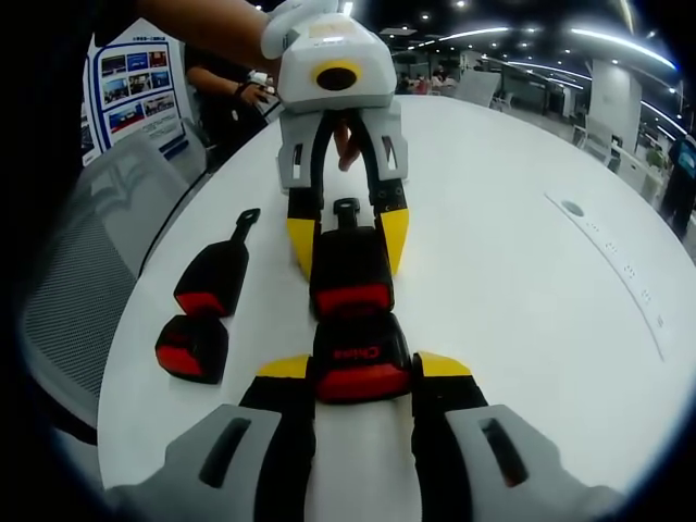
> Figure out whether the spot at pixel (206, 249) or the spot at pixel (357, 168) is nearer the camera.
the spot at pixel (206, 249)
> Out of the spot at pixel (243, 359) and the spot at pixel (311, 75), which one is the farther away?
the spot at pixel (243, 359)
> How far is the spot at pixel (518, 252) from me, looking through this camera?
6.8 inches
> Length of the straight line joining the spot at pixel (518, 252) and the spot at pixel (243, 359)?
9.5 inches
> If I'm looking through this camera, how far away is the spot at pixel (327, 166)?
13.7 inches
> distance from camera to the spot at pixel (243, 214)?
10.3 inches
